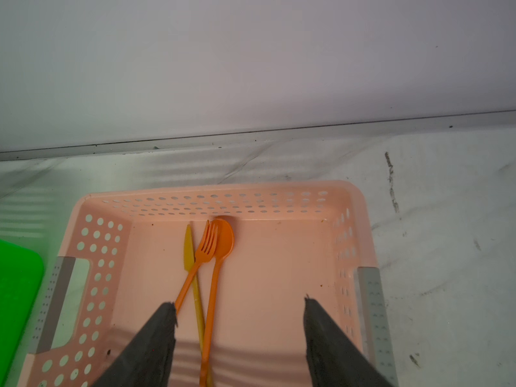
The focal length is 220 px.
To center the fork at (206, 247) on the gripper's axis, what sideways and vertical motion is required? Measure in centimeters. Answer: Left 3.5 centimeters, then down 9.7 centimeters.
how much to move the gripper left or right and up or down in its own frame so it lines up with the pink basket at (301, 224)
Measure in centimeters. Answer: Right 7.9 centimeters, then down 6.5 centimeters.
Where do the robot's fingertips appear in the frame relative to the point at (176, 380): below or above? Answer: Above.
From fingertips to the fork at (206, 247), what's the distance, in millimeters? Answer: 181 millimeters.
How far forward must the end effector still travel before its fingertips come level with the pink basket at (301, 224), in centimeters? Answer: 14.8 centimeters.
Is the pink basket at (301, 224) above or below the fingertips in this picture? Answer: Above.
